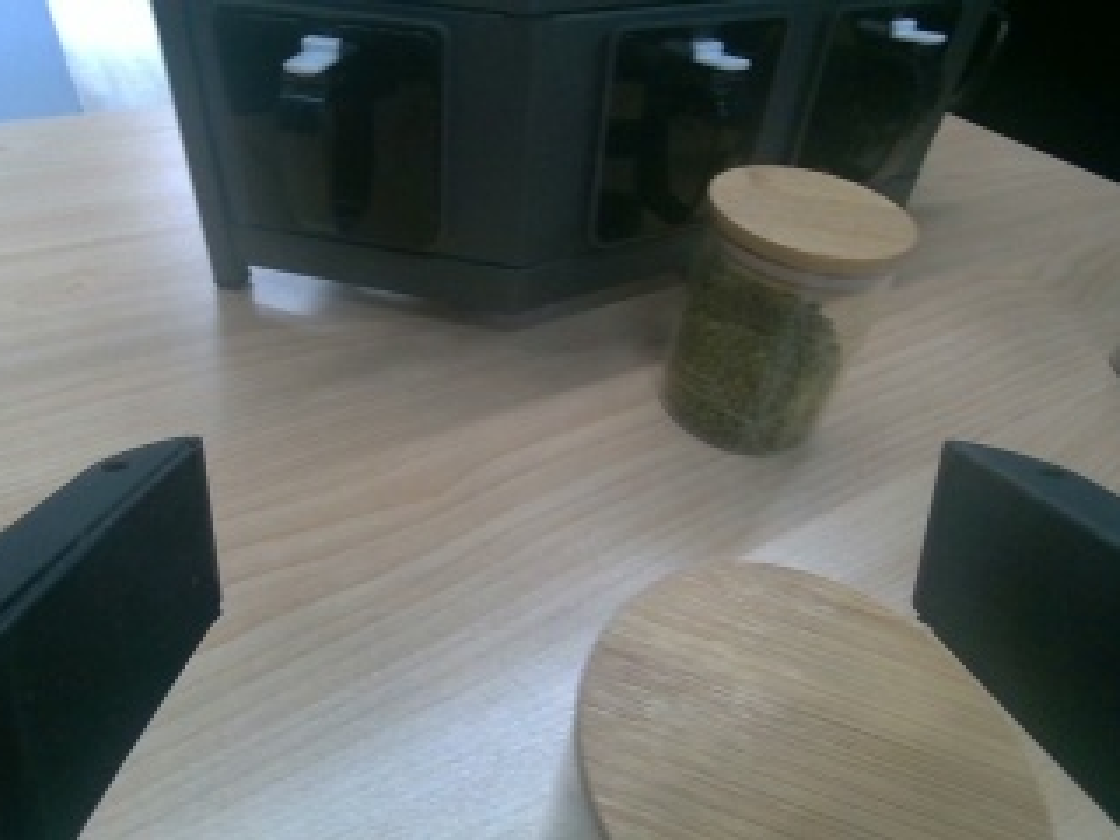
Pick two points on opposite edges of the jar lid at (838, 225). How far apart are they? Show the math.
Actual size ≈ 6.4 cm
Edges: (712, 201), (914, 241)
Size in the image = √((914 − 712)² + (241 − 201)²) = 206 px
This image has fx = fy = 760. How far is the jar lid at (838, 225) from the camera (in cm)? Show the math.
Depth = focal length × actual size / size in the image = 760 × 6.4 / 206 = 23.6 cm
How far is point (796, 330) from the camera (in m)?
0.248
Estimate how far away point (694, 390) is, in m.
0.282
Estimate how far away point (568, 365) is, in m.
0.317
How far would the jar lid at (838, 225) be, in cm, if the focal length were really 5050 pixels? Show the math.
Depth = focal length × actual size / size in the image = 5050 × 6.4 / 206 = 156.9 cm
